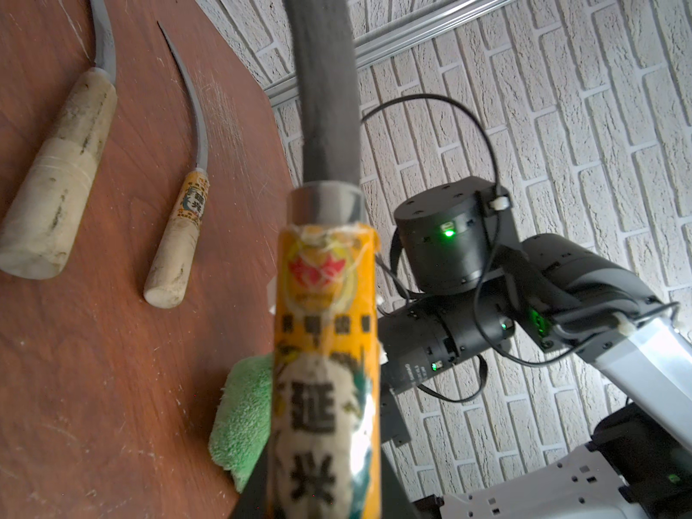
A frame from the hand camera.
Operator: What's the distance from my viewpoint to the small labelled sickle at (177, 242)?
1. 423mm
2. 195mm
Robot: 2.
Operator: In the actual world, the small labelled sickle at (177, 242) is how far from point (215, 108)?
1. 142mm
2. 236mm
Robot: 2.
Operator: Which has the larger distance to the camera, point (223, 248) or point (20, 267)?
1. point (20, 267)
2. point (223, 248)
Robot: 2.
